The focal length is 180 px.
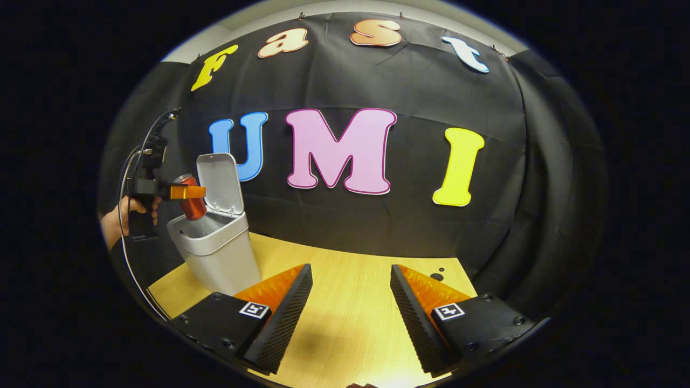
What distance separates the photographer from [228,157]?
0.354m

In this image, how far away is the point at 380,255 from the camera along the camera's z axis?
68.3 cm

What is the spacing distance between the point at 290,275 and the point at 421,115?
542 millimetres

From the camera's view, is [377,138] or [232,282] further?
[377,138]

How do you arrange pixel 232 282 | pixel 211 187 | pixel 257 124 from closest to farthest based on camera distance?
pixel 232 282 → pixel 211 187 → pixel 257 124

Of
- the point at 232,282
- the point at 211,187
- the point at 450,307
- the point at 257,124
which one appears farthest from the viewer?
the point at 257,124

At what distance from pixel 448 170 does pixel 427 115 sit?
8.24 inches

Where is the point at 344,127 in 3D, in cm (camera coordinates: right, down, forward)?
(-1.4, -25.0, 48.1)

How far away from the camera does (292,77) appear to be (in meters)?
0.430

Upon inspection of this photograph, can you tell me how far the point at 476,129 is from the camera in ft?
1.325

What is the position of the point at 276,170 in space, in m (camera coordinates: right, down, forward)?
(-0.262, -0.124, 0.580)

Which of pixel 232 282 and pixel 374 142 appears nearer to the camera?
pixel 232 282

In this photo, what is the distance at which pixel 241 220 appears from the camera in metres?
0.385

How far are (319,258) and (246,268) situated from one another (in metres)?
0.321

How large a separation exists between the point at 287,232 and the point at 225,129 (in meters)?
0.584

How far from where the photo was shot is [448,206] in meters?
0.529

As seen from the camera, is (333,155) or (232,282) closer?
(232,282)

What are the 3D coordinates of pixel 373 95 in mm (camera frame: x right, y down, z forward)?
(76, -358, 427)

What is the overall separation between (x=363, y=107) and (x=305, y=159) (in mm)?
265

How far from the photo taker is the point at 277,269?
1.863 ft

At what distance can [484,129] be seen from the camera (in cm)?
39.5

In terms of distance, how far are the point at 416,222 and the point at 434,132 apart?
13.92 inches

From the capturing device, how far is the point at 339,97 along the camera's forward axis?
444 mm
